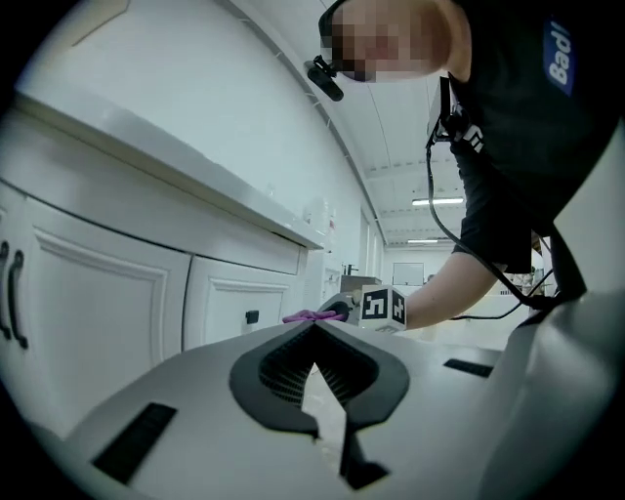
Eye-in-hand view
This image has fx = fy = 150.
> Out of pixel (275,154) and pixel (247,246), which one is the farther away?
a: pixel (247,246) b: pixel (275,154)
b
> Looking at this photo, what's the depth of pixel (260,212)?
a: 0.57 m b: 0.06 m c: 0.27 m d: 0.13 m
c
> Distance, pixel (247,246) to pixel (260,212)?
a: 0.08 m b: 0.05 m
a
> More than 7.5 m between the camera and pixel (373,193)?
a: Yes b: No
b
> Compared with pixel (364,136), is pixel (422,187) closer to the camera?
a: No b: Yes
a
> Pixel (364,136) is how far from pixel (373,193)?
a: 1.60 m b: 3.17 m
a
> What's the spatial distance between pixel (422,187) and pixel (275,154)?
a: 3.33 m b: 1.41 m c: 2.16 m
a
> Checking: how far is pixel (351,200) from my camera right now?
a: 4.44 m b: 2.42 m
b
